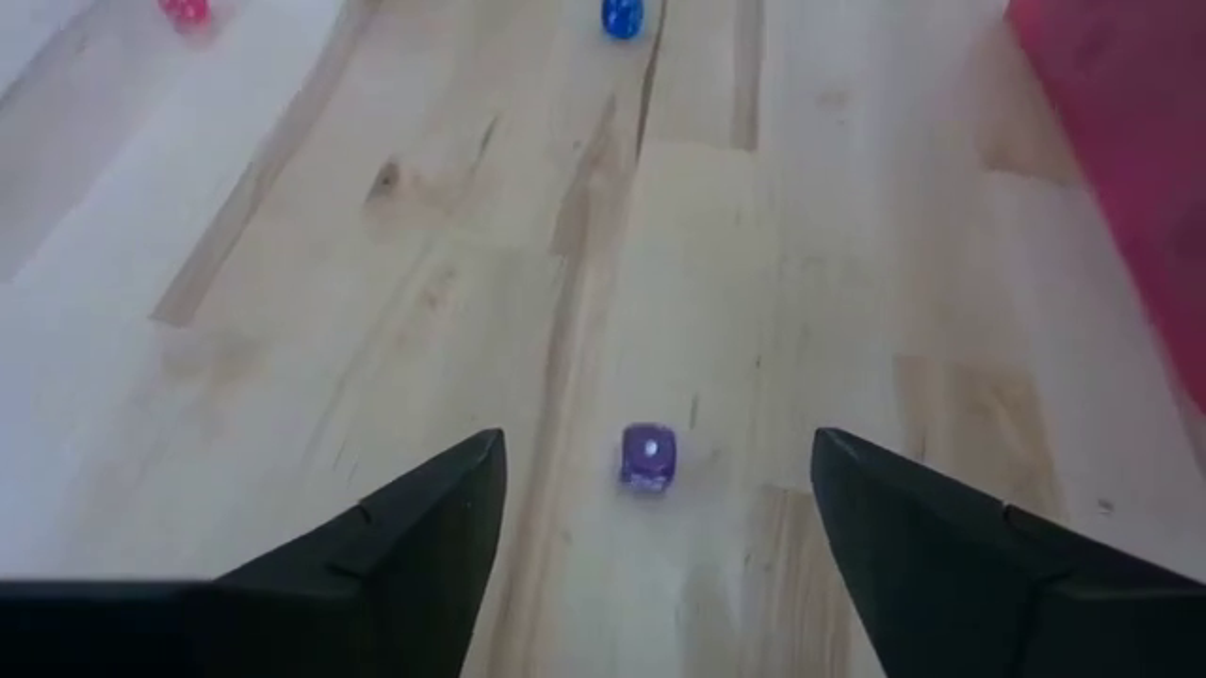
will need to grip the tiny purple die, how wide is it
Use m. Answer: Approx. 0.014 metres.
